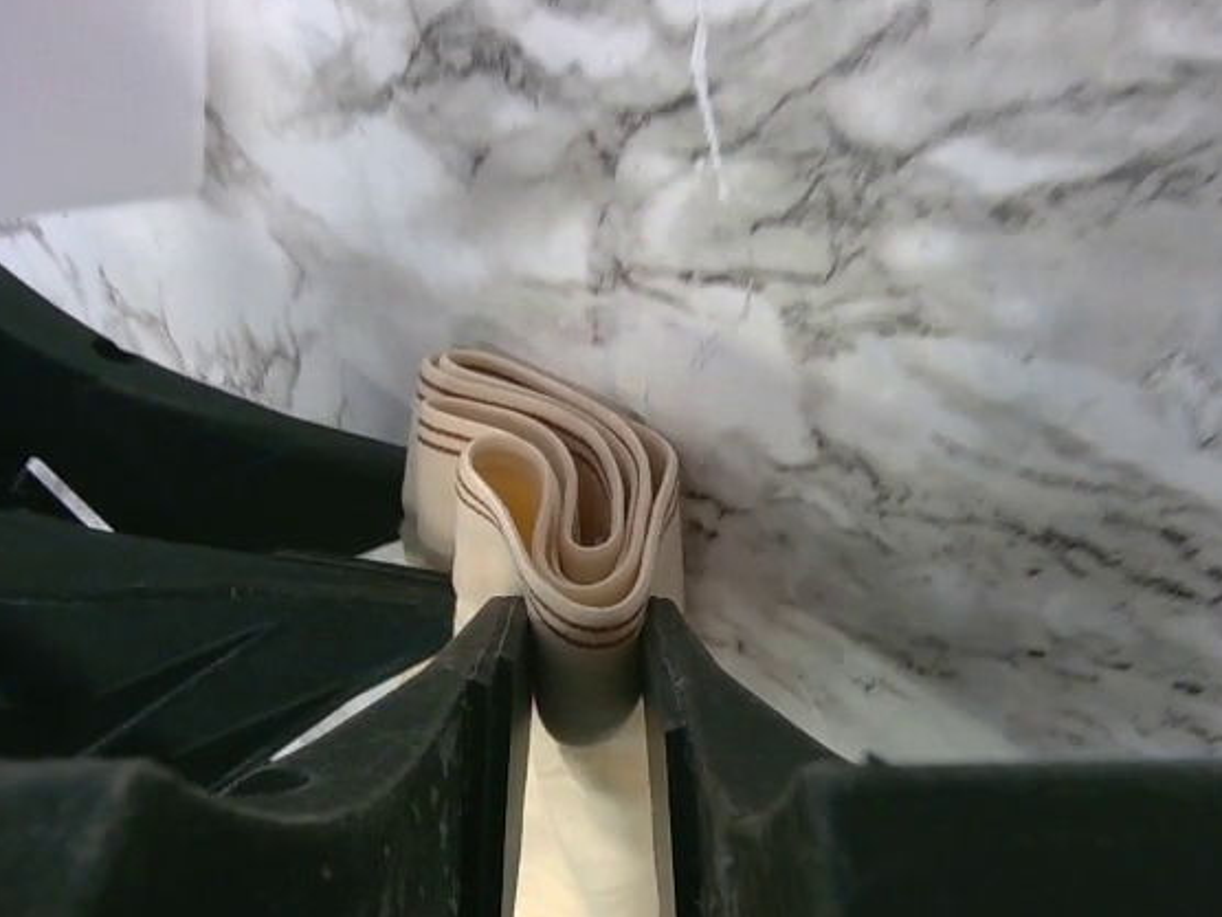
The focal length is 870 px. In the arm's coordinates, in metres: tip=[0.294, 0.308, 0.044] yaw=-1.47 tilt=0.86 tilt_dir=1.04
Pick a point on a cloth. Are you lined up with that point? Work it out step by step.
Cloth: at (539, 489)
Spot straight below the gripper: (695, 560)
Gap right in the picture ~ -0.013 m
Gap up in the picture ~ 0.019 m
Picture right, in the arm's axes = (cos(yaw), sin(yaw)) = (cos(-1.47), sin(-1.47)) = (0.101, -0.995)
Picture up, in the arm's axes = (-sin(yaw), cos(yaw)) = (0.995, 0.101)
Move = gap right * picture right + gap up * picture up = -0.013 * (0.101, -0.995) + 0.019 * (0.995, 0.101) = (0.018, 0.015) m
Goal = tip + move = (0.294, 0.308) + (0.018, 0.015) = (0.312, 0.323) m
Length of the move = sqrt(0.018**2 + 0.015**2) = 0.023 m
Lined up (within 0.02 m)? 0.023 >= 0.02, so no
